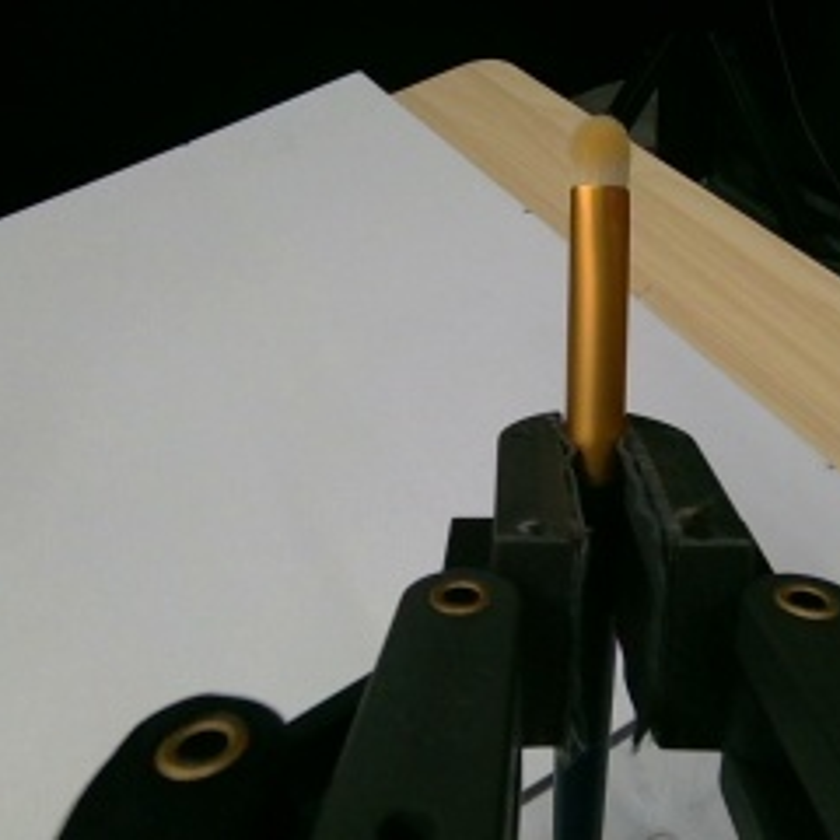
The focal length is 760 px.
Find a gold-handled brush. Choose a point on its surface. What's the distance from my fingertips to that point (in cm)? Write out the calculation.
Where the fingertips would meet: at (573, 464), depth: about 11.2 cm
Gold-handled brush: at (600, 148), depth: about 9.2 cm
Ahead = object depth - fingertip depth = 9.2 - 11.2 = -2.0 cm
Right of the fingertips: about 0.2 cm
Down from the fingertips: about -3.9 cm
Distance = sqrt(ahead^2 + right^2 + down^2) = sqrt((-2.0)^2 + 0.2^2 + (-3.9)^2) = 4.4 cm
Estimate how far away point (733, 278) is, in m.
0.374
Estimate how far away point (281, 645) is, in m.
0.252
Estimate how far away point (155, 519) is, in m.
0.292
